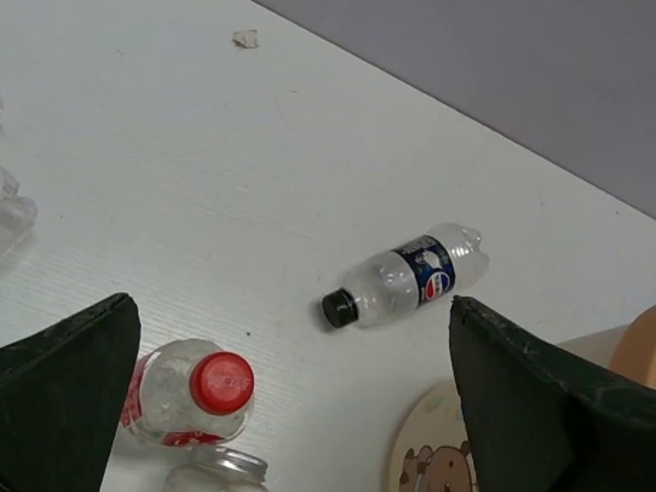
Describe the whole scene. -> A white tabletop is seen from above, with clear plastic bottles lying on it and a grey area beyond its edge. Two dark gripper fingers come in from the lower left and lower right. Near the bottom there is also a clear container with a metallic rim and a round, light-coloured item with a cartoon animal on it.
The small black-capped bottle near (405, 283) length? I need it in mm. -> 156
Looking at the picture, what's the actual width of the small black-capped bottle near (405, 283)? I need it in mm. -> 55
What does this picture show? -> A gripper's two dark fingers reach over a white table with plastic bottles and a few other items on it.
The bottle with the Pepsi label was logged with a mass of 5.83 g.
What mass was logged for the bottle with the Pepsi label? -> 5.83 g
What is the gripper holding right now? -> Nothing, it looks empty.
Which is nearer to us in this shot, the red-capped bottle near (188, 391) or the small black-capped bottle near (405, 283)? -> red-capped bottle
